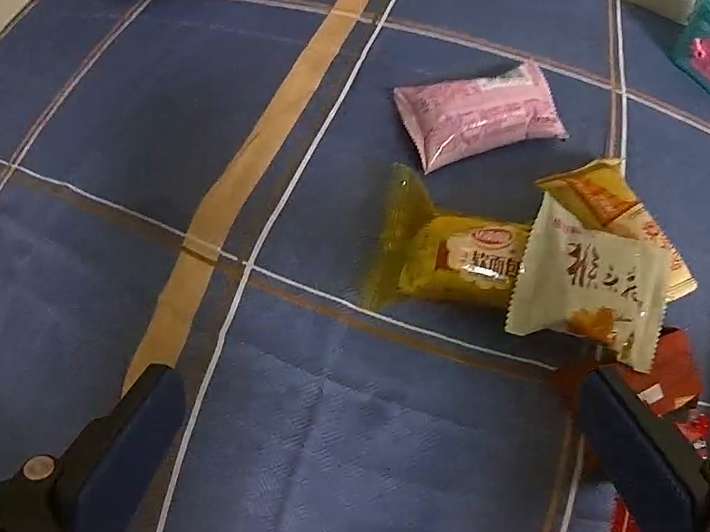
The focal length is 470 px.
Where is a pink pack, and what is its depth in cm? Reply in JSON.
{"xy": [480, 113], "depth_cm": 27.0}
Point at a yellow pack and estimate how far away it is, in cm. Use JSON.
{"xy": [457, 257], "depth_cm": 21.1}
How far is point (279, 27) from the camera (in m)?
0.351
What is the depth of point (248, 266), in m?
0.258
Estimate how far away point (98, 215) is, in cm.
27.1
